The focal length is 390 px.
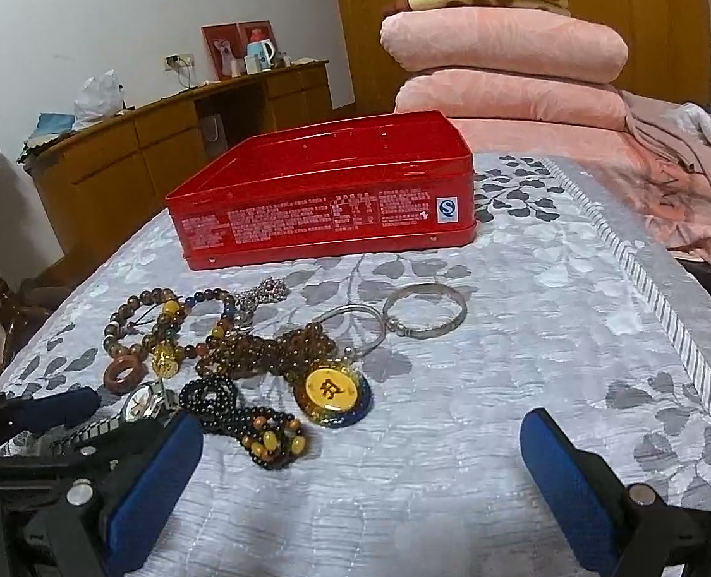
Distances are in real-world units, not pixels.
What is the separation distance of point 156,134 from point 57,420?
5.707ft

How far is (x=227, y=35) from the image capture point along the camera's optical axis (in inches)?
88.22

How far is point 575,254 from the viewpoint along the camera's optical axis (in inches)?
9.83

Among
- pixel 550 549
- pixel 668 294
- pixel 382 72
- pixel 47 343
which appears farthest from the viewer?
pixel 382 72

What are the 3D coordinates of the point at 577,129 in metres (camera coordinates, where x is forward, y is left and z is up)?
(0.777, -0.537, 0.394)

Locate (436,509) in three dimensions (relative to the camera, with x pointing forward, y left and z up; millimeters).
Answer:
(125, -30, -82)

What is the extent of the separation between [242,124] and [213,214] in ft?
7.51

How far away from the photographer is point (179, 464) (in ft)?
0.29

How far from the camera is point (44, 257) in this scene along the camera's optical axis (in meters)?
1.48

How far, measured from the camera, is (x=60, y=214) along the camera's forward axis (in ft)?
4.52

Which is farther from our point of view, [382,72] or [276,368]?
[382,72]

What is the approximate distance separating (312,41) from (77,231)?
2808 millimetres

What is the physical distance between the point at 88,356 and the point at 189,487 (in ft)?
0.53

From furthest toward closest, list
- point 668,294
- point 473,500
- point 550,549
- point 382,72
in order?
point 382,72
point 668,294
point 473,500
point 550,549

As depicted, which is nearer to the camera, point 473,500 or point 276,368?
point 473,500

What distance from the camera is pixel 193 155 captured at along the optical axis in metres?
1.74

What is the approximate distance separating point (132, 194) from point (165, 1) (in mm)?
1425

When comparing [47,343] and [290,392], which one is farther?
[47,343]

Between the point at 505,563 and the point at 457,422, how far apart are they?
2.67 inches

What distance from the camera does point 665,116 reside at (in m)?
0.76

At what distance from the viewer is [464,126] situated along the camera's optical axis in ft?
2.82

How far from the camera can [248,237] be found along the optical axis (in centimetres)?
29.6

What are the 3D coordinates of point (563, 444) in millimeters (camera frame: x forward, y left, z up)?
(83, -53, -39)
